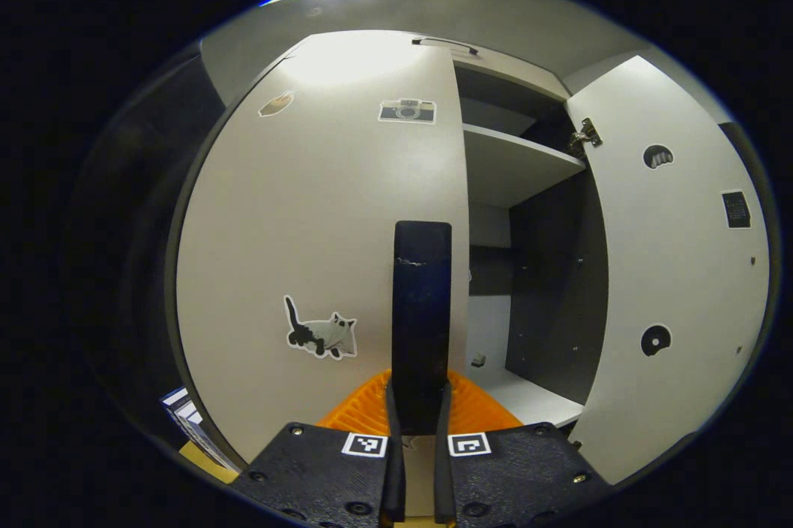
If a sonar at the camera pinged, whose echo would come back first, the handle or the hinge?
The handle
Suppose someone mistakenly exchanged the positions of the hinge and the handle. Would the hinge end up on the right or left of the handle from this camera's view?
Left
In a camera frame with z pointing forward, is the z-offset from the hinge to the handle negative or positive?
Negative
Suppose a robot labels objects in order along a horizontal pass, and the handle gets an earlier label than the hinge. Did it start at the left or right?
Left
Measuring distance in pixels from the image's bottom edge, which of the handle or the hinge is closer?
The handle
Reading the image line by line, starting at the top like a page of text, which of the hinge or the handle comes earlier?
The hinge
